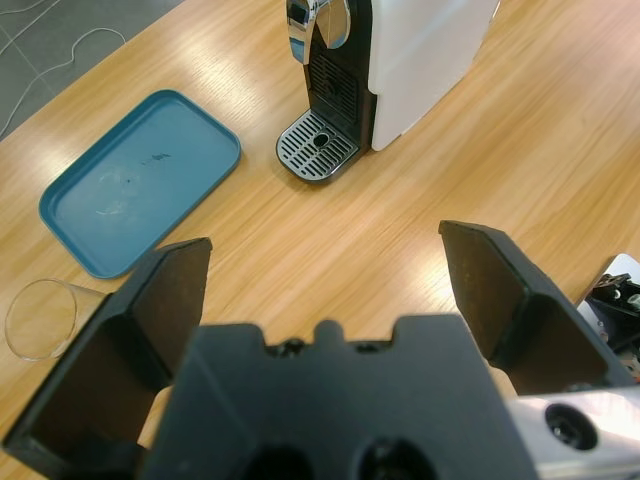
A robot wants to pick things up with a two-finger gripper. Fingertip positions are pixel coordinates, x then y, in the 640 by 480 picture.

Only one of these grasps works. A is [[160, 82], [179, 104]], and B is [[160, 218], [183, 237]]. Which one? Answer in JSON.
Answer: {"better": "B", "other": "slips"}

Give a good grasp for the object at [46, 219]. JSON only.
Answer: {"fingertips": [[175, 209], [191, 223]]}

